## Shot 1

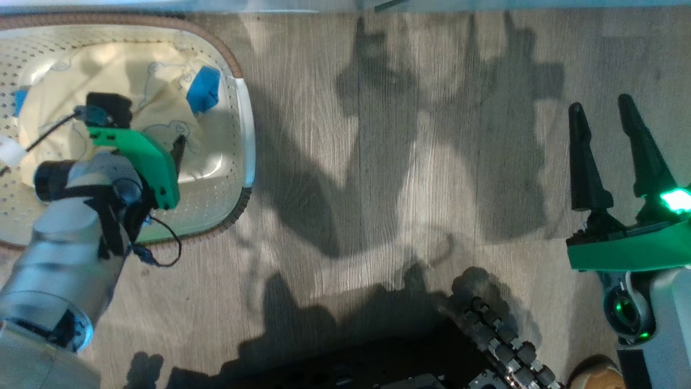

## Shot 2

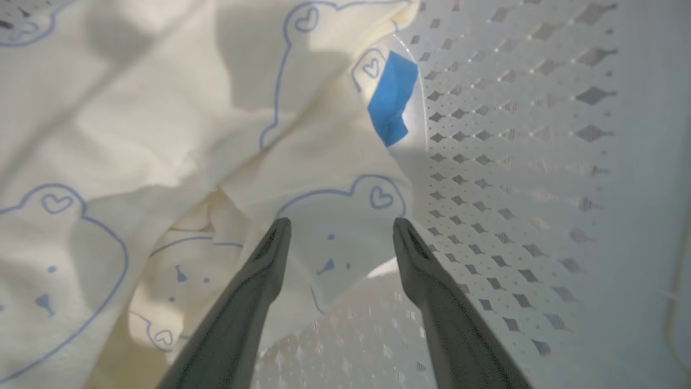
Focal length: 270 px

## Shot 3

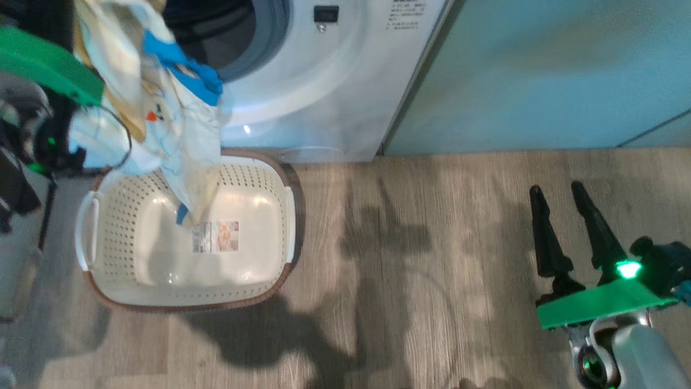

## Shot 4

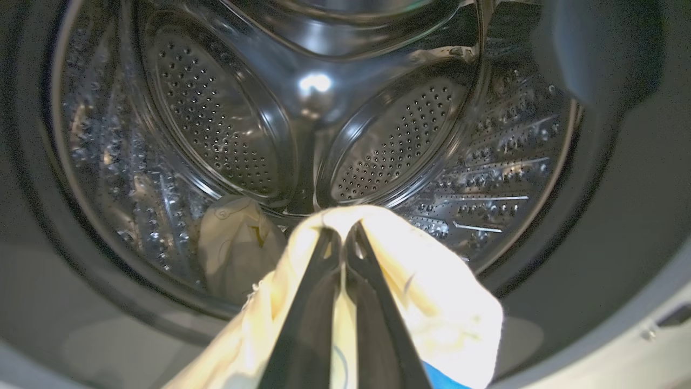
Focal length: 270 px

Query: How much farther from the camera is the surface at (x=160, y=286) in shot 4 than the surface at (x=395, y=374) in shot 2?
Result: 3.5 inches
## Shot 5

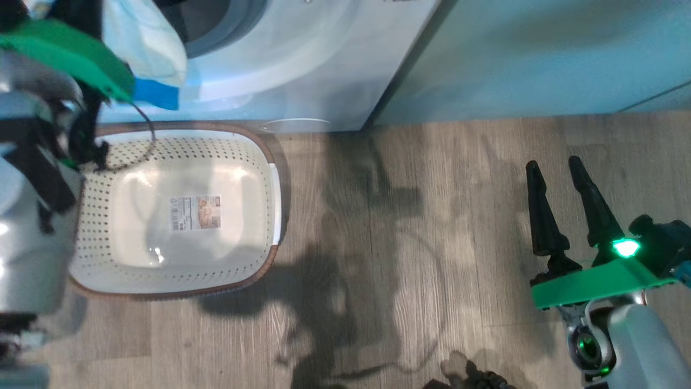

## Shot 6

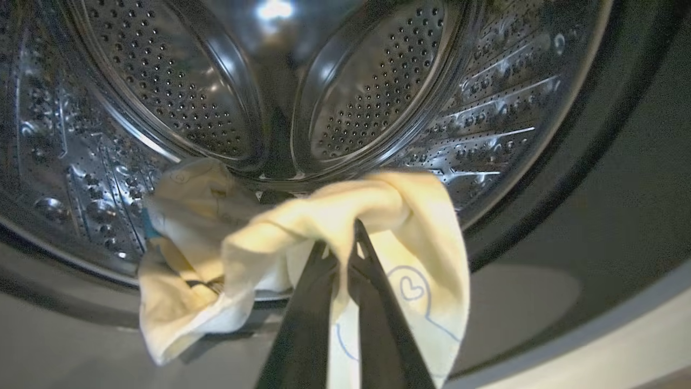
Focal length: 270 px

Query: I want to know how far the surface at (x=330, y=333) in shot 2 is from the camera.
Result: 6.1 inches
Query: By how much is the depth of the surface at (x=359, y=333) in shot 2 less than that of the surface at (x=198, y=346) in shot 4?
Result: 2.3 inches
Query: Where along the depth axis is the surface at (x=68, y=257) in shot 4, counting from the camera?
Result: 5.9 inches
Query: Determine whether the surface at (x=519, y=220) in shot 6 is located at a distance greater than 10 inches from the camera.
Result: no
